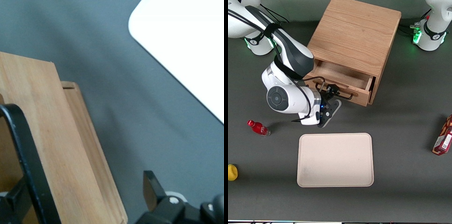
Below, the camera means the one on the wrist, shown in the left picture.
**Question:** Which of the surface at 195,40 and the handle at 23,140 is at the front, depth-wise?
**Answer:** The handle at 23,140.

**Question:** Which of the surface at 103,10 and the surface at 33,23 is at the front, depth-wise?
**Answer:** The surface at 103,10.

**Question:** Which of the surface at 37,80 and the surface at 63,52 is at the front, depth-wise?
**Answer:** The surface at 37,80.

